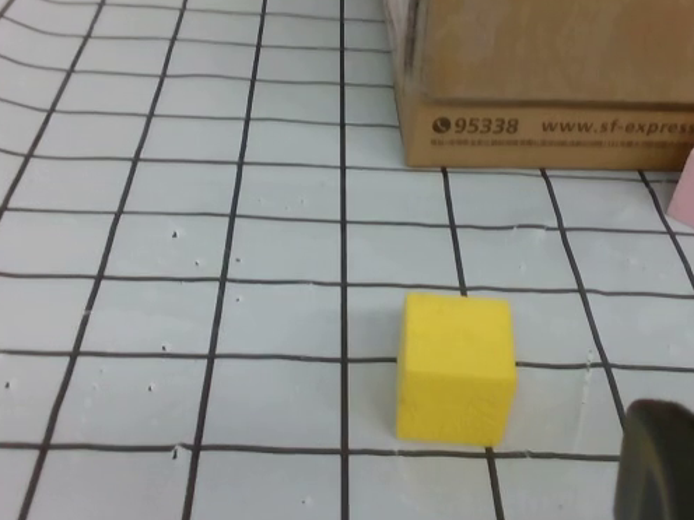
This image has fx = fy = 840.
### Which is the more distant of the spot at pixel x=593, y=262 and the spot at pixel x=619, y=406?
A. the spot at pixel x=593, y=262
B. the spot at pixel x=619, y=406
A. the spot at pixel x=593, y=262

### Which is the more distant of the spot at pixel x=280, y=445 and the spot at pixel x=647, y=442?
A. the spot at pixel x=280, y=445
B. the spot at pixel x=647, y=442
A. the spot at pixel x=280, y=445

### Which is the more distant of the spot at pixel x=500, y=510 and the spot at pixel x=295, y=238?
A. the spot at pixel x=295, y=238
B. the spot at pixel x=500, y=510
A. the spot at pixel x=295, y=238

### Where along the depth axis is the spot at pixel x=546, y=295, counting from the camera?
A. 34.9cm
B. 16.8cm
A. 34.9cm

### Work out how far the spot at pixel x=546, y=295 is from the spot at pixel x=619, y=406.
A. 5.9cm
B. 3.4cm
A. 5.9cm

### Could you tell me how far apart the spot at pixel x=593, y=262 and the spot at pixel x=295, y=238 really are?
A. 23.0cm
B. 13.0cm
B. 13.0cm

